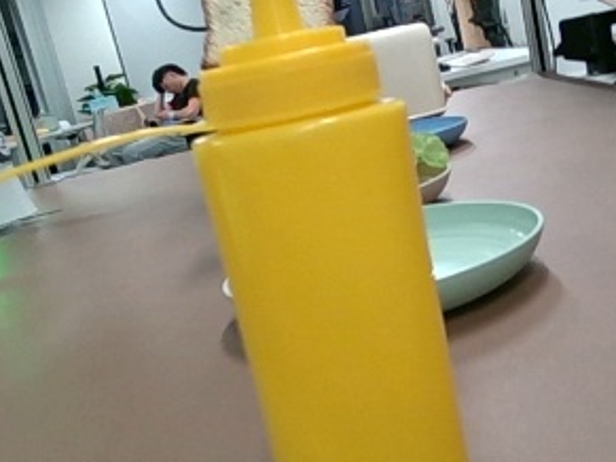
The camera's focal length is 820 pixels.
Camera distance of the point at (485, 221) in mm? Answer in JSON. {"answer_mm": 546}
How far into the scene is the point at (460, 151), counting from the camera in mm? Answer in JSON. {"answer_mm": 996}
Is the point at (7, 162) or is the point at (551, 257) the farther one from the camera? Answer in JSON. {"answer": "point at (7, 162)"}
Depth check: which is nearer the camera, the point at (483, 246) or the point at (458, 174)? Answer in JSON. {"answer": "point at (483, 246)"}
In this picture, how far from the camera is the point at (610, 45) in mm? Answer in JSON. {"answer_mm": 1572}
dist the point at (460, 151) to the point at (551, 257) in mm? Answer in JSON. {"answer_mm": 520}
